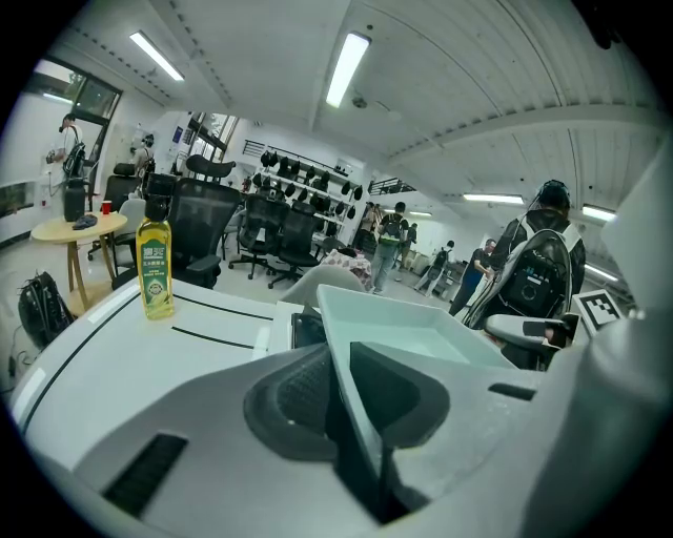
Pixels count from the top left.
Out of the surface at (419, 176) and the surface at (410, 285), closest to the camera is the surface at (419, 176).
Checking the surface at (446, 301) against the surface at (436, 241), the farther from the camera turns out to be the surface at (436, 241).
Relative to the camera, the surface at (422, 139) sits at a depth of 2.03 meters.
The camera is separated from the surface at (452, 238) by 4.21 meters.
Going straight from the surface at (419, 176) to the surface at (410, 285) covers 2.88 meters.
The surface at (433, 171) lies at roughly 2.88 meters from the camera.
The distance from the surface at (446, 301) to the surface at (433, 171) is 3.42 meters.
